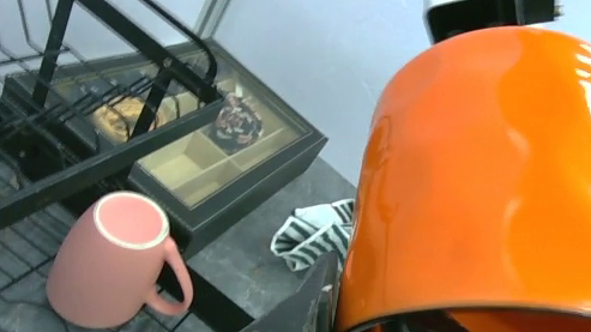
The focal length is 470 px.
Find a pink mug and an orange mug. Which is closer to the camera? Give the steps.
Pink mug: at (106, 263), depth: about 35.5 cm
Orange mug: at (513, 191), depth: about 9.7 cm
Comparison: 9.7 < 35.5
Closer to the camera: orange mug
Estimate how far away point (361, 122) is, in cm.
85.3
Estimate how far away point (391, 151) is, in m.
0.12
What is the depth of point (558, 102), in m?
0.11
